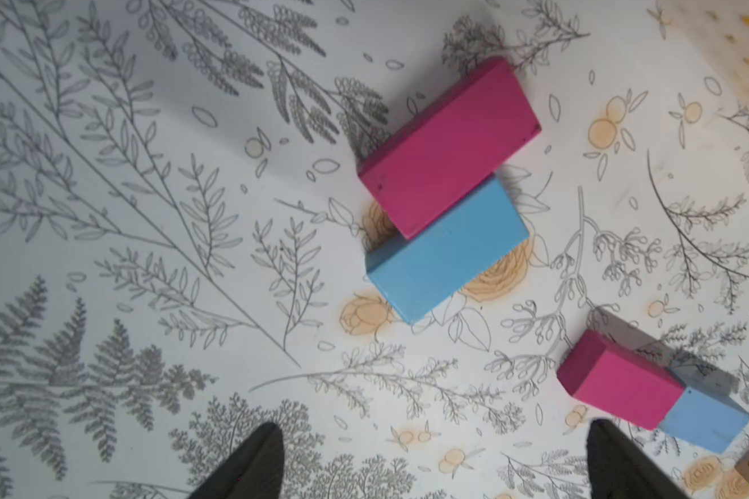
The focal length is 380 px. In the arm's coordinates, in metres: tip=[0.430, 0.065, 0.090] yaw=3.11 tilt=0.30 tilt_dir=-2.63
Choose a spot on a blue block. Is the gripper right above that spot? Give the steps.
Blue block: at (422, 269)
Where the gripper would land: (393, 316)
Gap right in the image: about 0.010 m
Gap up in the image: about 0.018 m
Image right, in the arm's axes = (cos(yaw), sin(yaw)) = (cos(3.11), sin(3.11)) = (-1.000, 0.032)
Image up, in the arm's axes = (-sin(yaw), cos(yaw)) = (-0.032, -1.000)
Move = gap right * image right + gap up * image up = 0.010 * (-1.000, 0.032) + 0.018 * (-0.032, -1.000) = (-0.011, -0.018) m
Target = tip + move = (0.430, 0.065) + (-0.011, -0.018) = (0.419, 0.047) m
Length of the move = sqrt((-0.011)^2 + (-0.018)^2) = 0.021 m
Lined up (within 0.02 m)? 0.021 >= 0.02, so no
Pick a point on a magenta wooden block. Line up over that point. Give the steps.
Magenta wooden block: at (479, 122)
Where the gripper would land: (393, 316)
Gap right in the image: about 0.030 m
Gap up in the image: about 0.067 m
Image right, in the arm's axes = (cos(yaw), sin(yaw)) = (cos(3.11), sin(3.11)) = (-1.000, 0.032)
Image up, in the arm's axes = (-sin(yaw), cos(yaw)) = (-0.032, -1.000)
Move = gap right * image right + gap up * image up = 0.030 * (-1.000, 0.032) + 0.067 * (-0.032, -1.000) = (-0.032, -0.066) m
Target = tip + move = (0.430, 0.065) + (-0.032, -0.066) = (0.398, -0.001) m
Length of the move = sqrt((-0.032)^2 + (-0.066)^2) = 0.073 m
Lined up before moving (within 0.02 m)? 0.073 >= 0.02, so no
